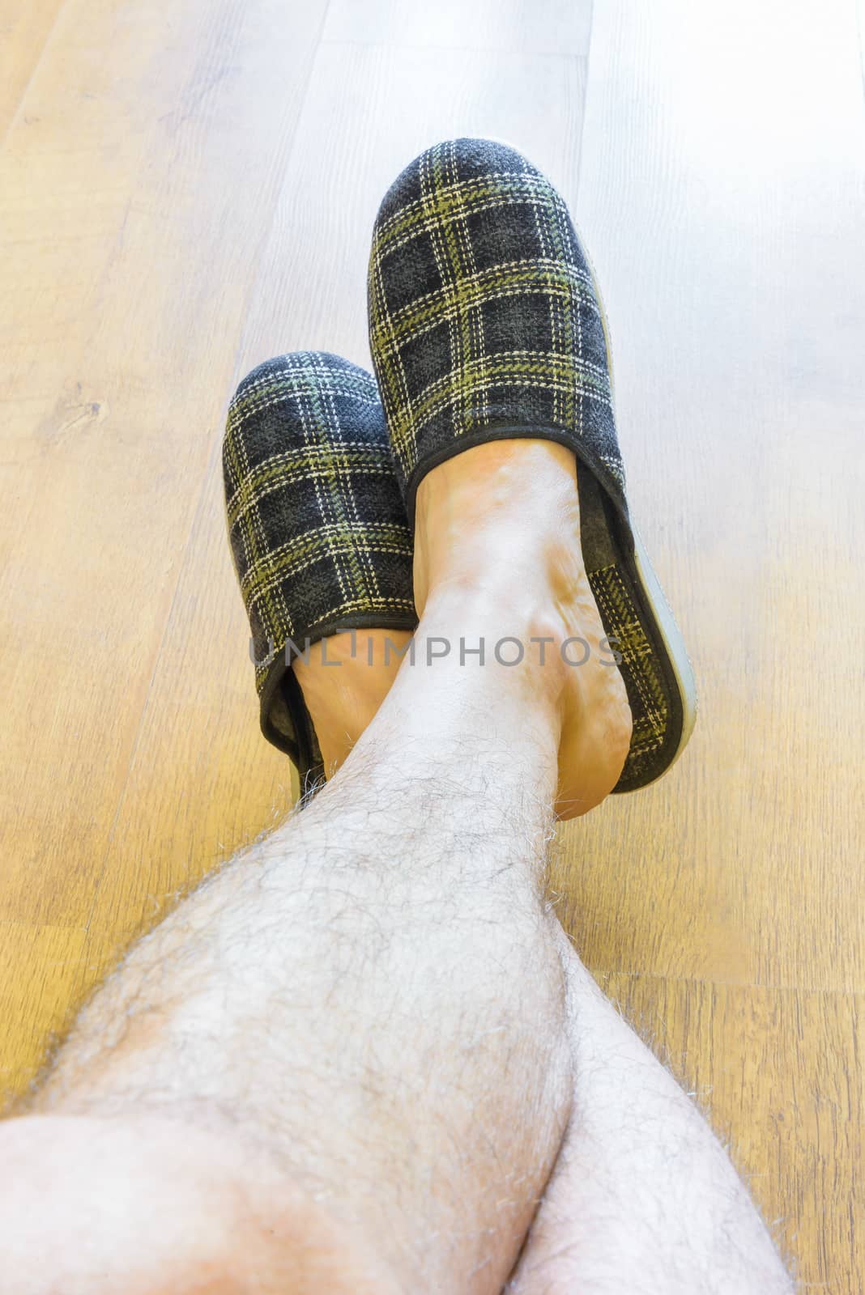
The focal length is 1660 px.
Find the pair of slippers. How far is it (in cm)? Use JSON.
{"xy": [430, 403], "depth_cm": 70.9}
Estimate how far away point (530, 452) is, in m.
0.678
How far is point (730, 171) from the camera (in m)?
0.836
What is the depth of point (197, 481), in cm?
77.3
